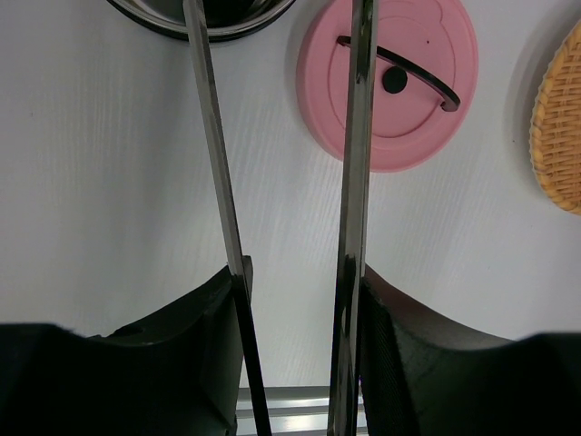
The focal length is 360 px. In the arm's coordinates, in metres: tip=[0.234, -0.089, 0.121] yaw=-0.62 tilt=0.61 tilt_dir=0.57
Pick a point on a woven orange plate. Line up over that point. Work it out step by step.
Woven orange plate: pixel (556, 131)
Going straight down, the gripper lands at: (260, 200)
Offset right in the image ≈ 0.231 m
Offset up in the image ≈ 0.045 m
Image right, in the arm's axes = (cos(yaw), sin(yaw)) = (cos(-0.62), sin(-0.62)) = (0.814, -0.581)
Image up, in the arm's axes = (-sin(yaw), cos(yaw)) = (0.581, 0.814)
Move = offset right × image right + offset up × image up = 0.231 × (0.814, -0.581) + 0.045 × (0.581, 0.814) = (0.214, -0.098) m
Goal = tip + move = (0.234, -0.089) + (0.214, -0.098) = (0.448, -0.187) m
Length of the move = √(0.214² + (-0.098)²) = 0.235 m
Already lined up (within 0.02 m)? 0.235 ≥ 0.02, so no
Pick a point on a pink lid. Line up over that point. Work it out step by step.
Pink lid: pixel (430, 32)
Going straight down, the gripper lands at: (260, 200)
Offset right in the image ≈ 0.108 m
Offset up in the image ≈ 0.108 m
Image right, in the arm's axes = (cos(yaw), sin(yaw)) = (cos(-0.62), sin(-0.62)) = (0.814, -0.581)
Image up, in the arm's axes = (-sin(yaw), cos(yaw)) = (0.581, 0.814)
Move = offset right × image right + offset up × image up = 0.108 × (0.814, -0.581) + 0.108 × (0.581, 0.814) = (0.151, 0.025) m
Goal = tip + move = (0.234, -0.089) + (0.151, 0.025) = (0.385, -0.064) m
Length of the move = √(0.151² + 0.025²) = 0.153 m
Already lined up (within 0.02 m)? 0.153 ≥ 0.02, so no
